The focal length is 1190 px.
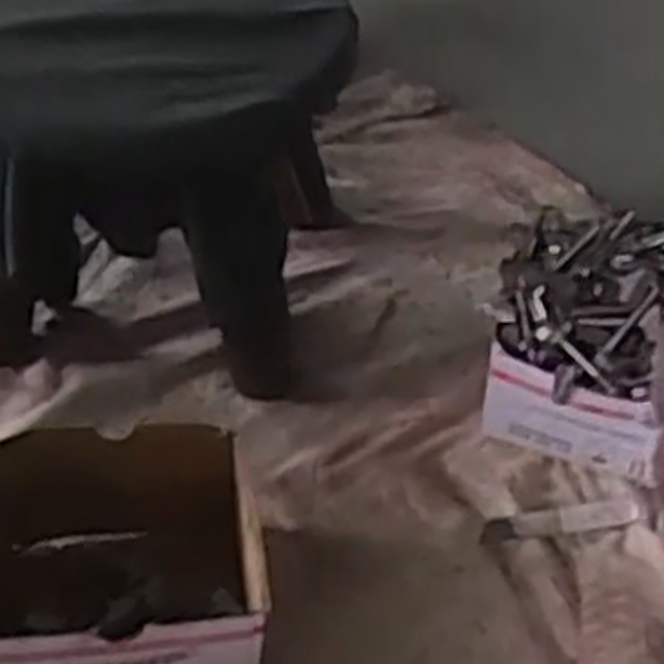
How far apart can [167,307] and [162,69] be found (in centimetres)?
22.1

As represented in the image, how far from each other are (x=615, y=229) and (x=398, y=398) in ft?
0.63

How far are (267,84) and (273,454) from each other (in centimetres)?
23.6

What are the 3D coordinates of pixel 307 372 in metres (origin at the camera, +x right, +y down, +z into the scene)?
(-0.017, 0.028, 0.830)

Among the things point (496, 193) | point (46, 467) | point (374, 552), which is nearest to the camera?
point (46, 467)

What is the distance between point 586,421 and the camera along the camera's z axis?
73.5 cm

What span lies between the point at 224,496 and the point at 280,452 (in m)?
0.10

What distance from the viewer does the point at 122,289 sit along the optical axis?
2.919 ft

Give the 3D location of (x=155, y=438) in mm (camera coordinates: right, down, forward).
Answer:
(-98, 59, 674)

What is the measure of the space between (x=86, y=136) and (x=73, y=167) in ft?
0.11

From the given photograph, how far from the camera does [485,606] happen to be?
0.69m

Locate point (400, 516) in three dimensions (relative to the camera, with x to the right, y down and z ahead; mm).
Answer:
(42, 115, 739)

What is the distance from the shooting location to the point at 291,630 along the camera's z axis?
669mm

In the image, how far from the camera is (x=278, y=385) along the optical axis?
815mm

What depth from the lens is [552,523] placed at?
730mm

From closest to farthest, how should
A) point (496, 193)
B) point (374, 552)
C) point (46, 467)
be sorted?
point (46, 467) → point (374, 552) → point (496, 193)

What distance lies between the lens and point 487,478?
0.77m

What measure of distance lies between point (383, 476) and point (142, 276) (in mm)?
249

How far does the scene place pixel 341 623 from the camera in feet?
2.22

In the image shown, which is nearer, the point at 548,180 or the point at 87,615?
the point at 87,615

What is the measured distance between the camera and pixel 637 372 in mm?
723

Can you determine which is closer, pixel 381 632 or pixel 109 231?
pixel 381 632

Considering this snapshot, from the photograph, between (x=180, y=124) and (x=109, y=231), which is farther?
(x=109, y=231)
